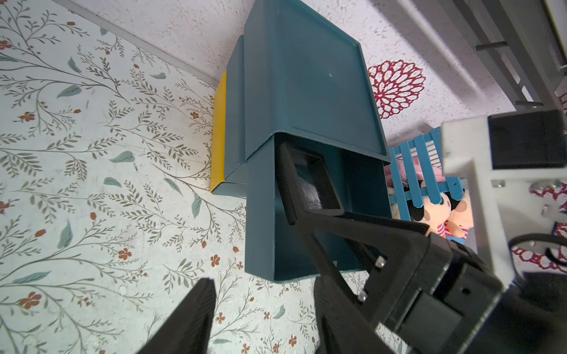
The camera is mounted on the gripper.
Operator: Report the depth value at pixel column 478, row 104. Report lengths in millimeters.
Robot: It's about 460 mm away.
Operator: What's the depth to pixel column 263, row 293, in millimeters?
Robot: About 346 mm.
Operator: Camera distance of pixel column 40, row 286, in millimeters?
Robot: Estimated at 224 mm.
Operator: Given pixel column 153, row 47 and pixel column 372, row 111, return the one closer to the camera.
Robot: Pixel column 372, row 111 is closest.
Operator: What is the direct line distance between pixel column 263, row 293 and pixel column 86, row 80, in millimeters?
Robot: My estimate is 433 mm.
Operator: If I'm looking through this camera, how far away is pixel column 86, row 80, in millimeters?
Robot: 309 mm or so.
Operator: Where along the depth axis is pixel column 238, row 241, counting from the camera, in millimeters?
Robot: Estimated at 353 mm.
